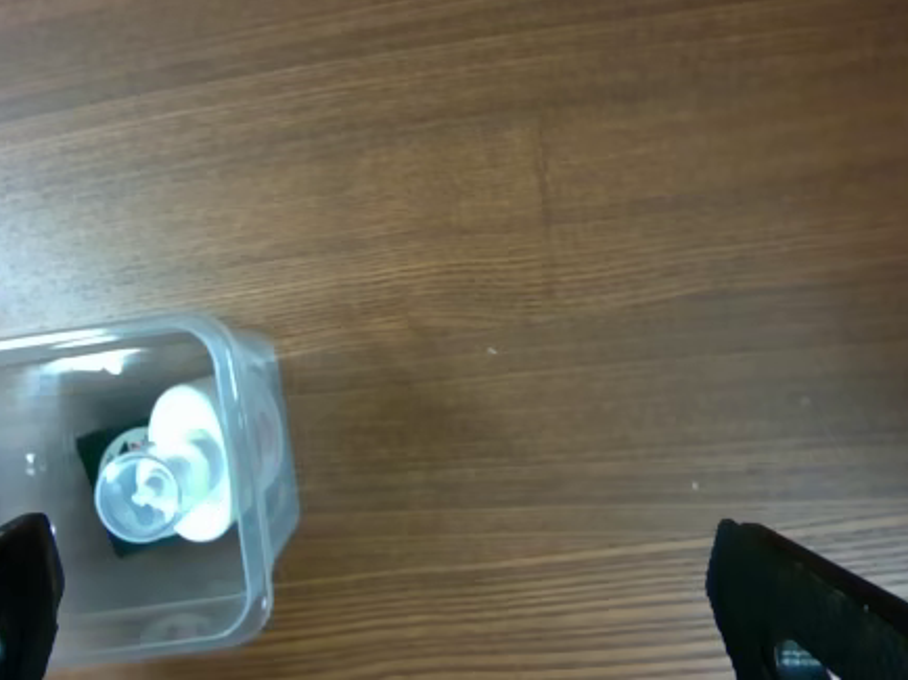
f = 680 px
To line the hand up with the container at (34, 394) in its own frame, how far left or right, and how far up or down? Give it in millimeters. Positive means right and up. -206, -132
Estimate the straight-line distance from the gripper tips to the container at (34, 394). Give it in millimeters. 347
